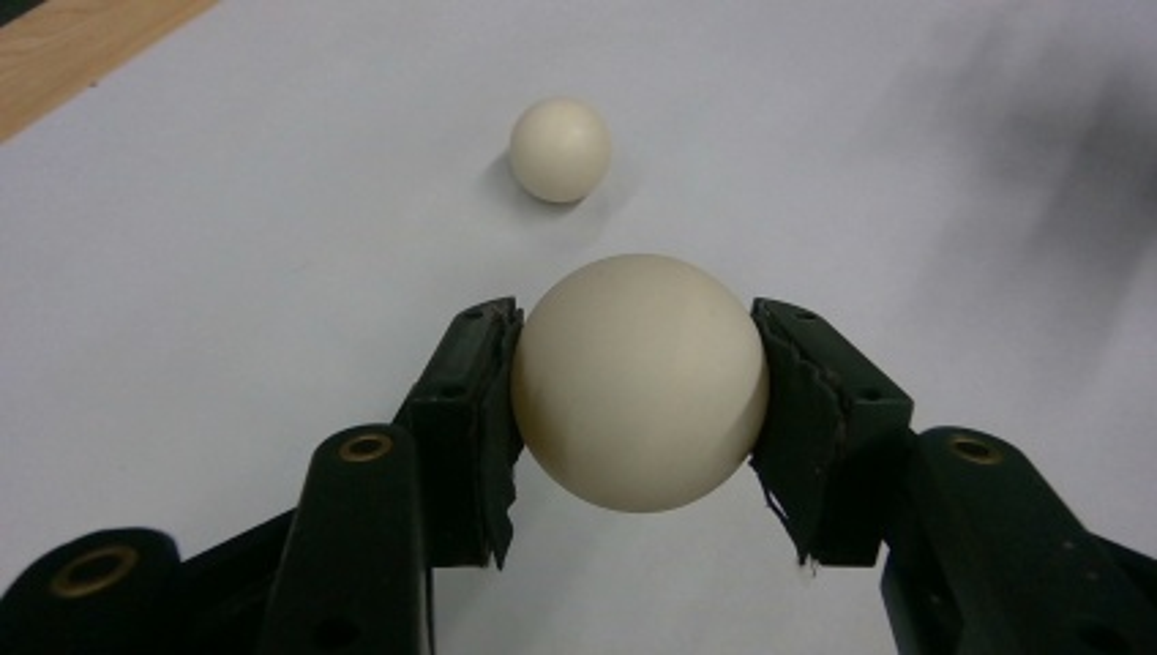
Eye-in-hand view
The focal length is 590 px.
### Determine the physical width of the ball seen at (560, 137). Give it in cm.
3.7 cm.

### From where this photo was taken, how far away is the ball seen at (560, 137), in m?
0.218 m.

